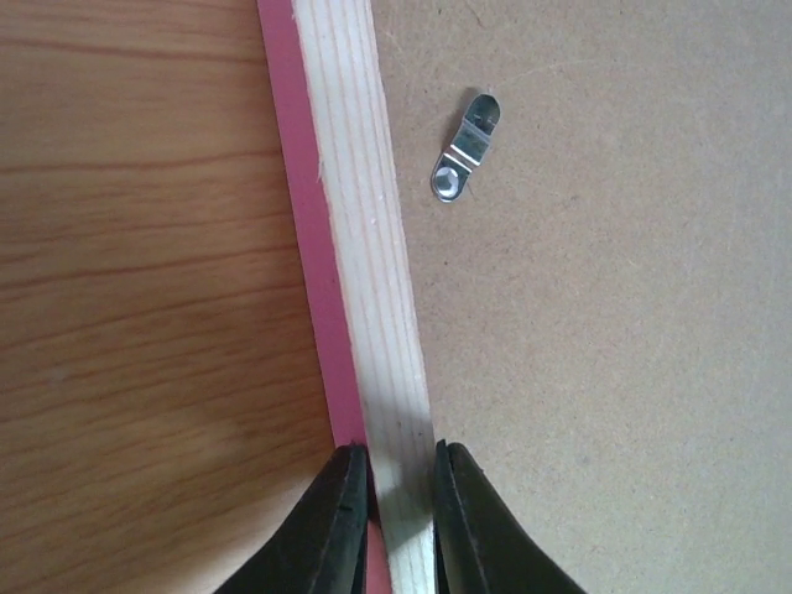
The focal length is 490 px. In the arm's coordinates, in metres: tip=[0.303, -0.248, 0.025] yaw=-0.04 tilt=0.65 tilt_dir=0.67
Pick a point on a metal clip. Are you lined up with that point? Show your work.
Metal clip: at (465, 146)
Where the gripper would land, going straight down: (398, 475)
Offset right in the picture: about 0.019 m
Offset up in the picture: about 0.067 m
Picture right, in the arm's axes = (cos(yaw), sin(yaw)) = (cos(-0.04), sin(-0.04)) = (0.999, -0.040)
Picture up, in the arm's axes = (-sin(yaw), cos(yaw)) = (0.040, 0.999)
Move = offset right * picture right + offset up * picture up = 0.019 * (0.999, -0.040) + 0.067 * (0.040, 0.999) = (0.022, 0.066) m
Goal = tip + move = (0.303, -0.248) + (0.022, 0.066) = (0.325, -0.182) m
Length of the move = sqrt(0.022^2 + 0.066^2) = 0.070 m
Lined up (within 0.02 m)? 0.070 >= 0.02, so no
